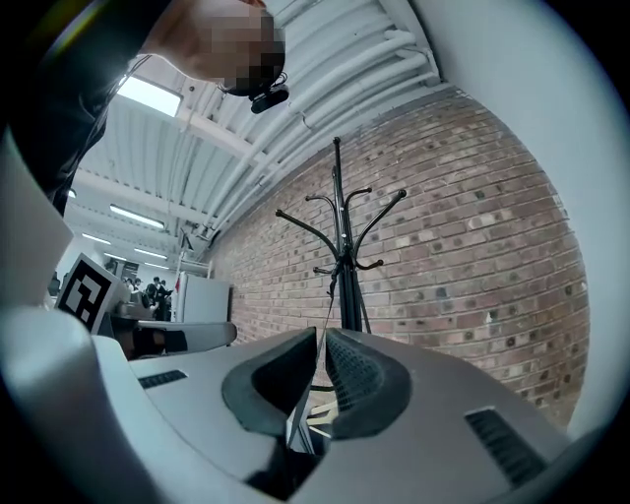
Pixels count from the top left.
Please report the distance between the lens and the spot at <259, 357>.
0.061m.

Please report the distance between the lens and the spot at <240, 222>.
2.008m.

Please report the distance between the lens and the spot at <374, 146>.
0.821m.

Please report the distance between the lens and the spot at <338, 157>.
0.409m.

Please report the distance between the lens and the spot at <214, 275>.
2.390m.

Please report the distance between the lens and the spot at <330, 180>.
1.001m.

